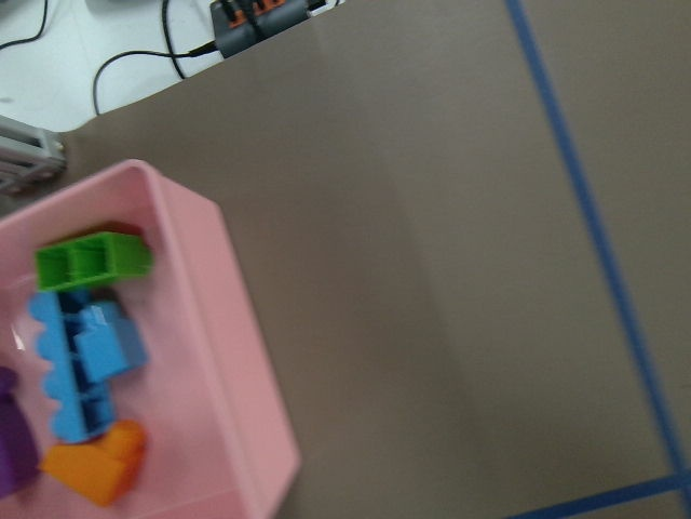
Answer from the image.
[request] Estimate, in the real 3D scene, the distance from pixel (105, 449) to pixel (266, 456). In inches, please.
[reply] roughly 5.9 inches
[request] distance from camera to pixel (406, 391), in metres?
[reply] Maybe 0.361 metres.
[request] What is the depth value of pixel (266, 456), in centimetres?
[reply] That's 31.3 centimetres.
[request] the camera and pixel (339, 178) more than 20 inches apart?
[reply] no
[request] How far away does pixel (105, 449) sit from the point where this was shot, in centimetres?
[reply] Its depth is about 37.9 centimetres.
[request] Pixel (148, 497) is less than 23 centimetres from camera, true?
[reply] no
